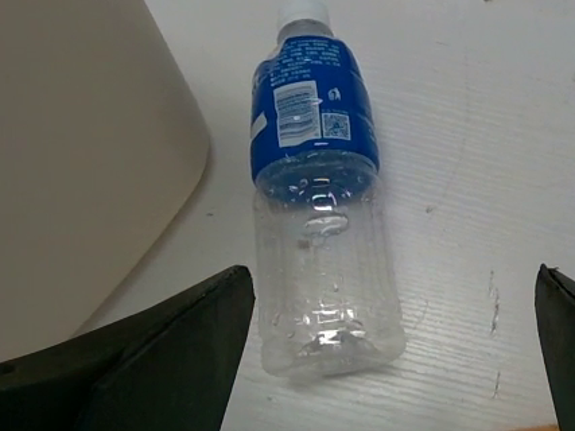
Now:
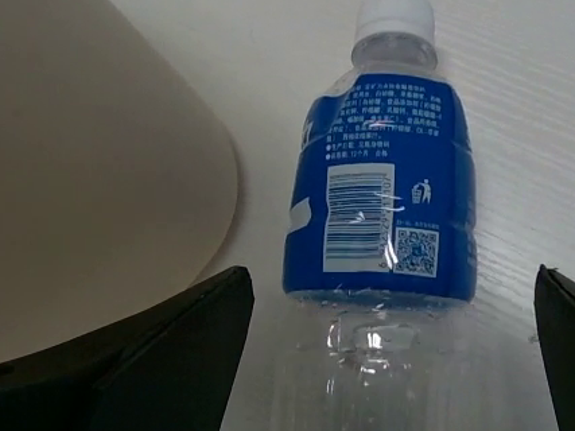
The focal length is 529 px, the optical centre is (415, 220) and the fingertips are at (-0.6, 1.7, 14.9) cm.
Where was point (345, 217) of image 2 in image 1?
[289, 114]
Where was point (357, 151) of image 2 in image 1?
[291, 77]
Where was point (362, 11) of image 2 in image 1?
[280, 13]
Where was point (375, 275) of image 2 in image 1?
[312, 141]
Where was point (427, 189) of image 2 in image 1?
[337, 92]
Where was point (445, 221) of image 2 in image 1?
[351, 110]
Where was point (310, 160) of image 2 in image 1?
[261, 92]
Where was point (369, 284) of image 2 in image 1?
[309, 147]
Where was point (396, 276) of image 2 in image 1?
[325, 139]
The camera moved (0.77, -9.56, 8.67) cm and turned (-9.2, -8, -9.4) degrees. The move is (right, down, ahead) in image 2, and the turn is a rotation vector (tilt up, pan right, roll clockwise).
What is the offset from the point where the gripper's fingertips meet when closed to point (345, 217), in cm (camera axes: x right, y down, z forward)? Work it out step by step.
Match in image 1: (289, 114)
Lens distortion: small
With the camera's turn undone = (289, 114) rotated by (9.2, 8, 9.4) degrees = (387, 11)
Disparity in y = 11 - 217 = -206 px
Pixels from centre = 11 - 220 = -209 px
Depth = (focal length * move down - pixels from centre * move ahead) / disparity = (529 * (-9.56) - (-209) * 8.67) / (-206) = (-5057.24 - (-1812.03)) / (-206) = -3245.21 / (-206) = 15.8 cm
Right of the camera = (x - centre x) * depth / focal length = (345 - 415) * 15.8 / 529 = -2.1 cm
Down from the camera = (y - centre y) * depth / focal length = (217 - 220) * 15.8 / 529 = -0.1 cm
From the fingertips = (right, down, depth) - fingertips = (-2.1, -0.1, 15.8) - (-0.6, 1.7, 14.9) = (-1.5, -1.8, 0.9) cm
Between the fingers? no
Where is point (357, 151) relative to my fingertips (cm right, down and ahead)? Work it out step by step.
Match in image 1: (291, 77)
Lens distortion: small
With the camera's turn undone = (291, 77) rotated by (9.2, 8, 9.4) degrees = (395, -28)
Disparity in y = -28 - 151 = -179 px
Pixels from centre = -28 - 220 = -248 px
Depth = (focal length * move down - pixels from centre * move ahead) / disparity = (529 * (-9.56) - (-248) * 8.67) / (-179) = (-5057.24 - (-2150.16)) / (-179) = -2907.08 / (-179) = 16.2 cm
Right of the camera = (x - centre x) * depth / focal length = (357 - 415) * 16.2 / 529 = -1.8 cm
Down from the camera = (y - centre y) * depth / focal length = (151 - 220) * 16.2 / 529 = -2.1 cm
From the fingertips = (right, down, depth) - fingertips = (-1.8, -2.1, 16.2) - (-0.6, 1.7, 14.9) = (-1.2, -3.8, 1.3) cm
Between the fingers? no
